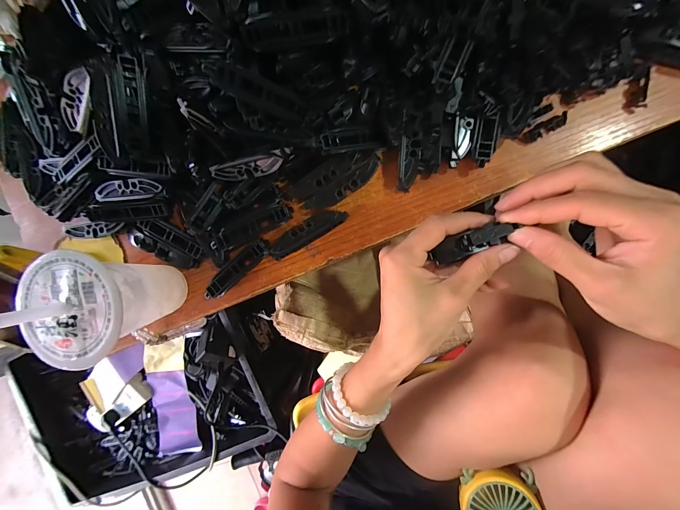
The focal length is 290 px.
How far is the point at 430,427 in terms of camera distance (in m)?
0.279

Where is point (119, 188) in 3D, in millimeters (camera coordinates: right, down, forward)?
(-208, -62, 273)

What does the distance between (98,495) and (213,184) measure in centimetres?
91.0

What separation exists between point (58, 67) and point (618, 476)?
1.754 ft

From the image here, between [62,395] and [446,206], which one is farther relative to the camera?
[62,395]

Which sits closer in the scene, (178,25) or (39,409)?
(178,25)

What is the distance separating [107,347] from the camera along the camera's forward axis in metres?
0.211

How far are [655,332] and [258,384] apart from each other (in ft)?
2.013

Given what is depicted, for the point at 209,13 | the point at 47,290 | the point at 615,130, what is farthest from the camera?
the point at 615,130

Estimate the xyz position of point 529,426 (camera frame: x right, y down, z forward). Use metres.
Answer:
(0.145, 0.131, 0.221)

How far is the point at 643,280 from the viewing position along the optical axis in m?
0.152

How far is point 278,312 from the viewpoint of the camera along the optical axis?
46.8 centimetres

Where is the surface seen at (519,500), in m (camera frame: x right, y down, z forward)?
(0.158, 0.216, 0.254)

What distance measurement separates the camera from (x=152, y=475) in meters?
0.689

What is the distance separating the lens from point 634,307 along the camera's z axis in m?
0.159

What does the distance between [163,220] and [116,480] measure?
85.1cm

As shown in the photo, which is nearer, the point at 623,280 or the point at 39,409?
the point at 623,280

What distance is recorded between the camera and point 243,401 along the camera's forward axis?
68.6 centimetres

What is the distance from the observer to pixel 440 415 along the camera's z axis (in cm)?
27.3

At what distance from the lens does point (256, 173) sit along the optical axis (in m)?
0.248

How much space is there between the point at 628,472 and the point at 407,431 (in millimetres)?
164

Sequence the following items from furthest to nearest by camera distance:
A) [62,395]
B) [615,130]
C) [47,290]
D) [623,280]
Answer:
[62,395], [615,130], [47,290], [623,280]

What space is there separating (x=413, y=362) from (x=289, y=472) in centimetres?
17.1
